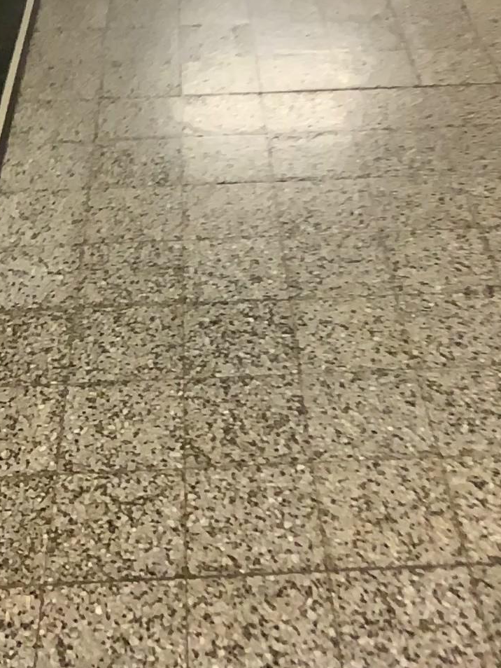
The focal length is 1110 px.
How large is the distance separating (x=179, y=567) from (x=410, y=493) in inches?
14.5

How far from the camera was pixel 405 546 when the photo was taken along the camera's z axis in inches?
64.9

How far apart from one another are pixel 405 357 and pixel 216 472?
1.35 feet

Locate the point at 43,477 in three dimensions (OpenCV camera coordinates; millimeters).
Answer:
(-319, 220, 1744)

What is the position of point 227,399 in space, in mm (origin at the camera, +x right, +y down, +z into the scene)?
(-39, 107, 1873)

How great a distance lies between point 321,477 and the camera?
1.74m

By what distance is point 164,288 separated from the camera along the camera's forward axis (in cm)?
209

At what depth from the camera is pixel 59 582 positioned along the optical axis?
1.59 metres

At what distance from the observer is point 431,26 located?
291 centimetres

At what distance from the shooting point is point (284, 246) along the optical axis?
2.18 meters

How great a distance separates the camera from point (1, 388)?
1889 mm

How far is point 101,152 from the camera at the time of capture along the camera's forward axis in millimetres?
2441

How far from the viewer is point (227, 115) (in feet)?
8.40

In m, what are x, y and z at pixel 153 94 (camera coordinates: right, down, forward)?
(-0.23, -0.57, 2.63)
